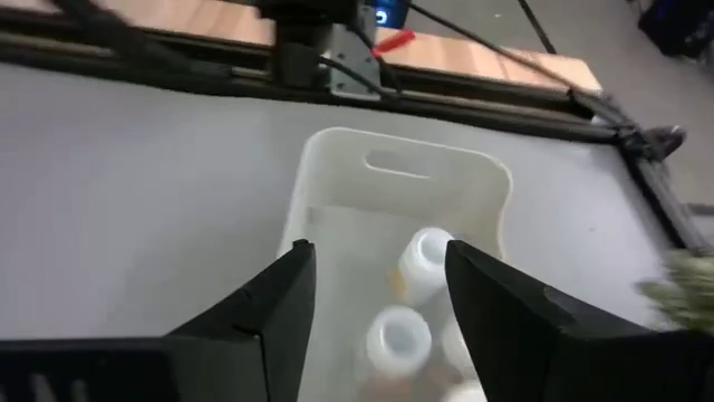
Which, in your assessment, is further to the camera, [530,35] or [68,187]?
[530,35]

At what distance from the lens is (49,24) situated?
13.37 inches

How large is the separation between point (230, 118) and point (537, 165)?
0.30m

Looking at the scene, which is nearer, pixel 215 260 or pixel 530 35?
pixel 215 260

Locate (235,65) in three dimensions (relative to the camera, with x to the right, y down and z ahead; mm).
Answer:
(-118, -131, 359)

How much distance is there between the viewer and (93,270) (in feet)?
0.76

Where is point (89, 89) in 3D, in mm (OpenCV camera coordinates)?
(-236, -95, 319)

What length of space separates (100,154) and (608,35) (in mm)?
3104

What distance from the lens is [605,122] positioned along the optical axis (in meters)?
0.40

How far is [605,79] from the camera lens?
2.11m

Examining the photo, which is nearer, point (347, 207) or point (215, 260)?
point (215, 260)

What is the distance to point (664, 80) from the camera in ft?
7.18

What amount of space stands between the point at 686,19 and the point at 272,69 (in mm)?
3163

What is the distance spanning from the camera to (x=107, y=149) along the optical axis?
0.29 m

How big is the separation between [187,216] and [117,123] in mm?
116

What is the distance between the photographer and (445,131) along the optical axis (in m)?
0.36

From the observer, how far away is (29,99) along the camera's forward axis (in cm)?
30.2

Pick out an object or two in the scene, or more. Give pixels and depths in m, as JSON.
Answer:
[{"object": "pale bin", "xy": [336, 146], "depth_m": 0.253}]
